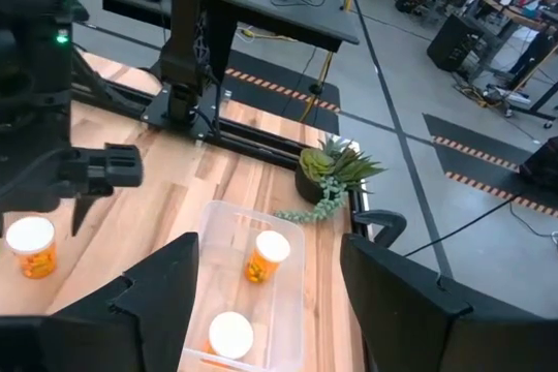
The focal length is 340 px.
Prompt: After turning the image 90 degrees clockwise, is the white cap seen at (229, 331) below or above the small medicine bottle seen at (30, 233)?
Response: below

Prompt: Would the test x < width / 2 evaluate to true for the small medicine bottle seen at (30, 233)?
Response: yes

